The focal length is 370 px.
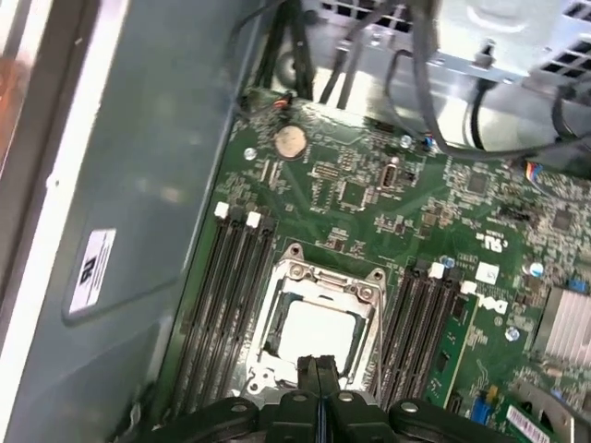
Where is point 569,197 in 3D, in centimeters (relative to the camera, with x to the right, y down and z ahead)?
(17.6, -1.7, 23.1)

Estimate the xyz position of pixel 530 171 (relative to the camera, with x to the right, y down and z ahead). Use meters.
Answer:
(0.140, -0.032, 0.215)

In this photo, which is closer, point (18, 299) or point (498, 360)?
point (18, 299)

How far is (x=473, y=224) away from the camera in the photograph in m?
0.234

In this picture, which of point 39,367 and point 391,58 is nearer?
point 39,367

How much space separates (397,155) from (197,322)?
0.555 feet

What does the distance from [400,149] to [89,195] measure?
0.184m

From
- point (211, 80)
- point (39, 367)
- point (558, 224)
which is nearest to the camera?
point (39, 367)

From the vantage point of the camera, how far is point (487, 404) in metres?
0.224

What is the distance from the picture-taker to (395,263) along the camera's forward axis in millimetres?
236

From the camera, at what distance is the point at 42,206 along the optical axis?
3.59 inches

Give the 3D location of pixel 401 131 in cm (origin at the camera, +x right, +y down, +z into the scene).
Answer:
(6.9, -6.0, 23.5)

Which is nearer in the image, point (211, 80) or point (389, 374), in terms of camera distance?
point (211, 80)

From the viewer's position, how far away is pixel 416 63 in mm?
170

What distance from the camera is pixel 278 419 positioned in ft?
0.310

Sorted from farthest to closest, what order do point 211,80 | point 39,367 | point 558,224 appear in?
point 558,224
point 211,80
point 39,367

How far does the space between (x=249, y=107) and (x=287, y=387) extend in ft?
0.594

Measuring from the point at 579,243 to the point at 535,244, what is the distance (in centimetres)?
2.8

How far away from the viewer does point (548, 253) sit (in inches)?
9.10

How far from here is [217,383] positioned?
0.240 m

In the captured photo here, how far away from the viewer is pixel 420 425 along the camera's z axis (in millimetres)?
100

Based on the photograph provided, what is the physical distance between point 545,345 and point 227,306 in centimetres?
19.9

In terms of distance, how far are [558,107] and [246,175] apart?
7.73 inches
